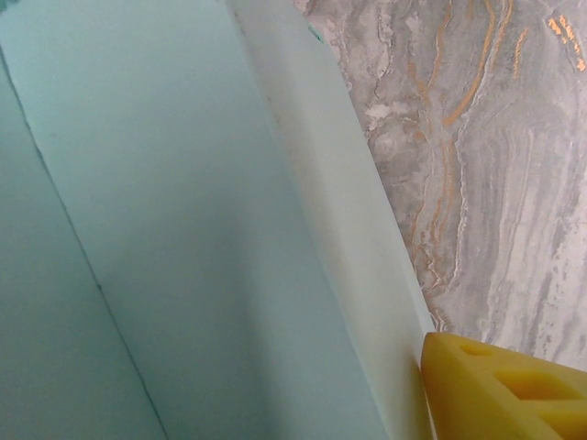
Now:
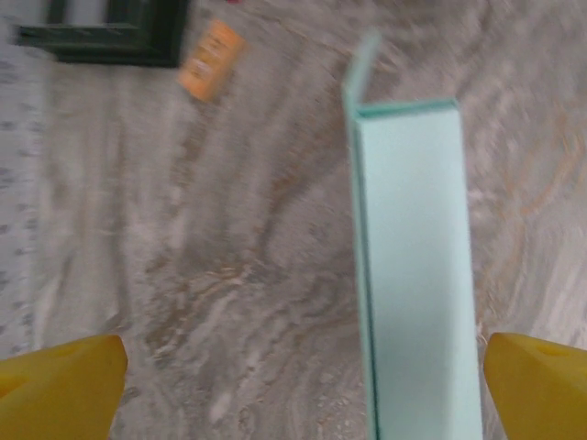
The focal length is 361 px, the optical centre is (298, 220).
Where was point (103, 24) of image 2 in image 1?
out of view
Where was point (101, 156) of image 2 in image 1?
out of view
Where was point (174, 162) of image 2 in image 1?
out of view
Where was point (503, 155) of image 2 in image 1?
[404, 41]
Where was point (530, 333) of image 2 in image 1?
[488, 292]
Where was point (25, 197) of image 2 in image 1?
out of view
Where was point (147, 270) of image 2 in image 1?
out of view
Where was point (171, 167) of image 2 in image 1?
out of view
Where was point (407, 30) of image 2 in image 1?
out of view
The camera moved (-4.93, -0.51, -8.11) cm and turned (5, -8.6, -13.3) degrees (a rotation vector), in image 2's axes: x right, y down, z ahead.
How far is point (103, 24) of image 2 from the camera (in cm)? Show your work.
In image 1: out of view, so can't triangulate
Estimated depth ~ 30.2 cm
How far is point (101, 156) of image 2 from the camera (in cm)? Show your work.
In image 1: out of view, so can't triangulate
Estimated depth ~ 36.1 cm
